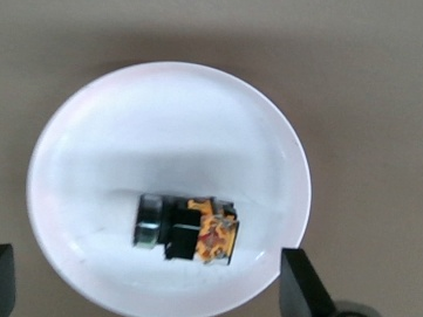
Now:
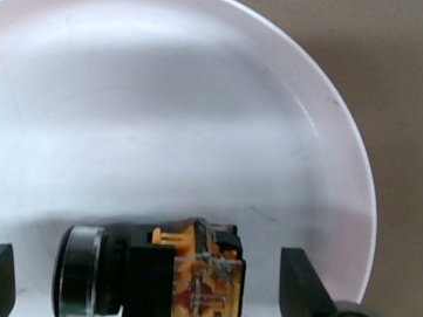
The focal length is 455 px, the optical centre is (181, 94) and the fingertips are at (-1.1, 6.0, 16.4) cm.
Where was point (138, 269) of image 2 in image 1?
[182, 221]
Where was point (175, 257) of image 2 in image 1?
[201, 216]
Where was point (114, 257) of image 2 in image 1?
[168, 214]
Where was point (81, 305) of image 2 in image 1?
[150, 238]
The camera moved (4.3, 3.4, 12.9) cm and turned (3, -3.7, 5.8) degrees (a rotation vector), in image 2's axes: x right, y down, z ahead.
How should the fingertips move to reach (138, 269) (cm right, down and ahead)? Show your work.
Same point in image 1: (182, 221)
Lens distortion: small
Without the rotation = (182, 221) rotated by (-3, 3.7, -5.8) degrees = (226, 245)
Shift in x = 226 - 138 = 88 px
Pixels from centre = 226 - 181 = 45 px
Depth = (focal length · move right - pixels from centre · move ahead) / shift = (455 · 4.3 - 45 · 12.9) / 88 = (1956.5 - 580.5) / 88 = 1376 / 88 = 15.6 cm
Right of the camera = (x - centre x) · depth / focal length = (138 - 181) · 15.6 / 455 = -1.5 cm
Down from the camera = (y - centre y) · depth / focal length = (269 - 94) · 15.6 / 455 = 6.0 cm
Offset = (right, down, depth) - fingertips = (-1.5, 6.0, 15.6) - (-1.1, 6.0, 16.4) = (-0.4, 0.0, -0.8) cm
Between the fingers? yes
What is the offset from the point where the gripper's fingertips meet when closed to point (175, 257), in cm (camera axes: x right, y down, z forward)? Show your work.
Same point in image 1: (201, 216)
Lens distortion: small
Without the rotation = (201, 216) rotated by (-3, 3.7, -5.8) degrees = (245, 238)
Shift in x = 245 - 175 = 70 px
Pixels from centre = 245 - 181 = 64 px
Depth = (focal length · move right - pixels from centre · move ahead) / shift = (455 · 4.3 - 64 · 12.9) / 70 = (1956.5 - 825.6) / 70 = 1130.9 / 70 = 16.2 cm
Right of the camera = (x - centre x) · depth / focal length = (175 - 181) · 16.2 / 455 = -0.2 cm
Down from the camera = (y - centre y) · depth / focal length = (257 - 94) · 16.2 / 455 = 5.8 cm
Offset = (right, down, depth) - fingertips = (-0.2, 5.8, 16.2) - (-1.1, 6.0, 16.4) = (0.9, -0.2, -0.2) cm
Between the fingers? yes
